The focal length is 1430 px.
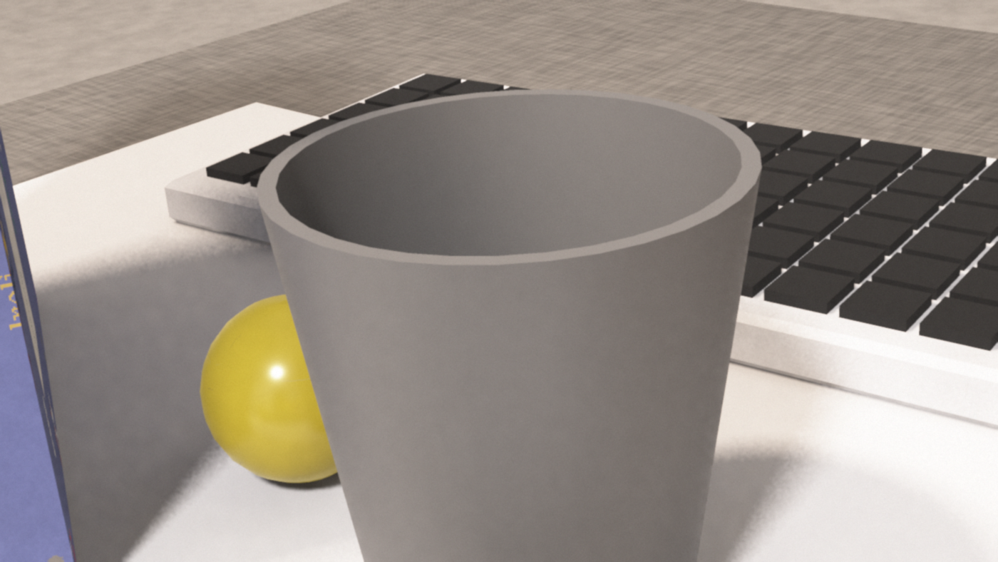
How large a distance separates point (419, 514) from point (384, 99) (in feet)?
0.978

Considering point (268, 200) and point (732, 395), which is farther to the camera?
point (732, 395)

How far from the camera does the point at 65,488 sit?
1.015 feet

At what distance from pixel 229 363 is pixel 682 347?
113 mm

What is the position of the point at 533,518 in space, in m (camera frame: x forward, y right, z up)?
(0.214, 0.005, -0.036)

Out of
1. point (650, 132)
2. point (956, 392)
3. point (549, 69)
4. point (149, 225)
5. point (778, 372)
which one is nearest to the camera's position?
point (650, 132)

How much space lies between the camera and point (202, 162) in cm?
50.1

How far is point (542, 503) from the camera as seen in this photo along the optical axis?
213 millimetres

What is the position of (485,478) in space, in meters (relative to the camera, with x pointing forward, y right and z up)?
(0.211, -0.002, -0.029)

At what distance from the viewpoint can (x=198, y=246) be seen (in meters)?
0.431

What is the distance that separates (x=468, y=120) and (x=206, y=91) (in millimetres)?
347

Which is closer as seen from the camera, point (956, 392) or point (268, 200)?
point (268, 200)

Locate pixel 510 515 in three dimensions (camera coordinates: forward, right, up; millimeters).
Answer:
(214, 2, -35)

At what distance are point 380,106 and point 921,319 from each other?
0.737ft

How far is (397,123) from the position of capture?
0.837 feet

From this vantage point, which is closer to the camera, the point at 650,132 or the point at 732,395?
the point at 650,132

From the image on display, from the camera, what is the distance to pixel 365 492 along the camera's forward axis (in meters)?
0.226

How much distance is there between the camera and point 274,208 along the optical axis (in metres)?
0.214

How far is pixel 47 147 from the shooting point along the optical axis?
1.736 feet

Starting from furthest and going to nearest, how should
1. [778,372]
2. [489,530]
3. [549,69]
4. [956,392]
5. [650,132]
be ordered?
[549,69] → [778,372] → [956,392] → [650,132] → [489,530]

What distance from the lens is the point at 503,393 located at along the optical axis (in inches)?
7.94

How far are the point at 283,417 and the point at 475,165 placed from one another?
0.065 metres
